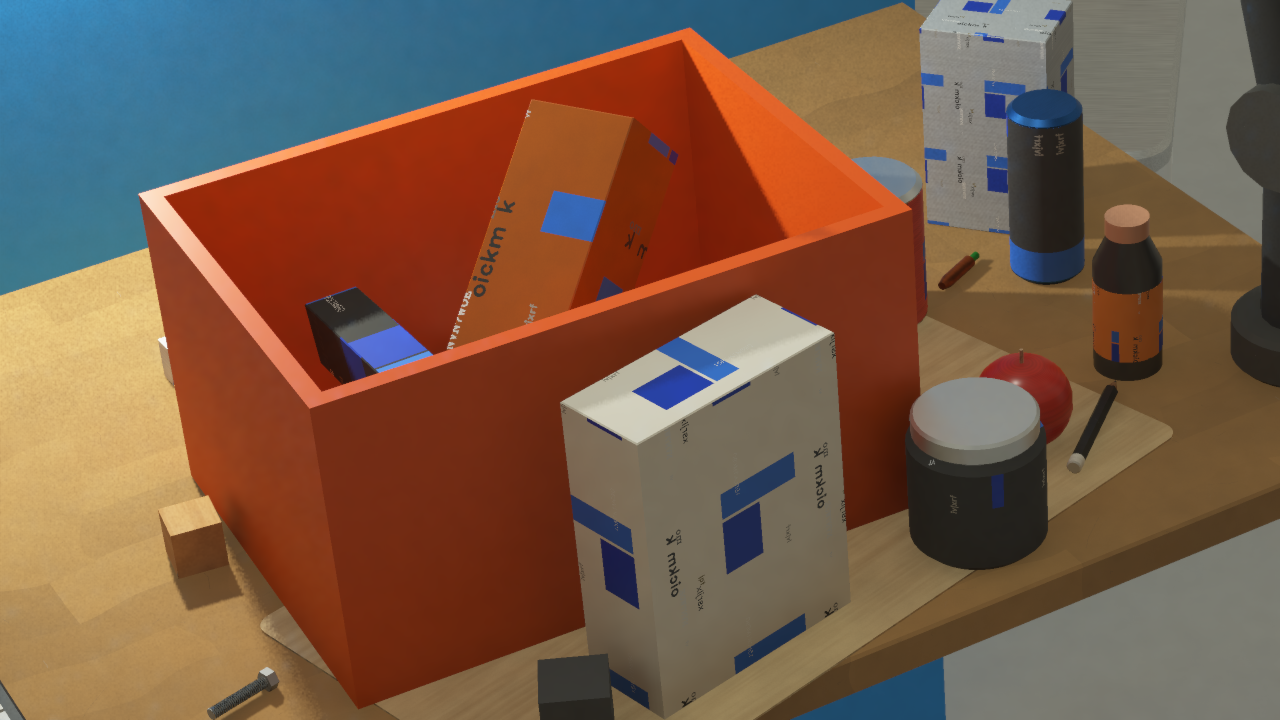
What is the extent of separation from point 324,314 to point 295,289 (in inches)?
3.12

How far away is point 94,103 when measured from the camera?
247.0 centimetres

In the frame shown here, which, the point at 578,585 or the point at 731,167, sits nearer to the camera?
the point at 578,585

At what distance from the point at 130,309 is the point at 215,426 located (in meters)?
0.335

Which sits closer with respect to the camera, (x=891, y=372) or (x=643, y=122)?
(x=891, y=372)

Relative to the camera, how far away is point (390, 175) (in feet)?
7.294

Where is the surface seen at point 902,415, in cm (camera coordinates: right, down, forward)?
(16.7, 3.5, 213.4)

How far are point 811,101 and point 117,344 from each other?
0.594 meters

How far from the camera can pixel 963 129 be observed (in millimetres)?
2424

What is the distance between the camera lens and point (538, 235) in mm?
2099

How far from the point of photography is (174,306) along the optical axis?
2.164 meters

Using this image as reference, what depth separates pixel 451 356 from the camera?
1961 mm

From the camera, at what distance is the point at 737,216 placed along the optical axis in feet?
7.499

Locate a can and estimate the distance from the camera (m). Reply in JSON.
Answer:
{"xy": [1045, 186], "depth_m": 2.346}

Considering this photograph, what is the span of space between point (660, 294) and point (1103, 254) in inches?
15.19

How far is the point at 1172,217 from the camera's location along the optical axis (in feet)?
8.067

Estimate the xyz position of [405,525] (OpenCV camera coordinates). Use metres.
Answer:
(-0.140, 0.098, 1.995)

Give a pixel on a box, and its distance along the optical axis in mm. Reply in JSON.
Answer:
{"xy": [709, 502], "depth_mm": 1965}

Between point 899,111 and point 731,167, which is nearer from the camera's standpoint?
point 731,167
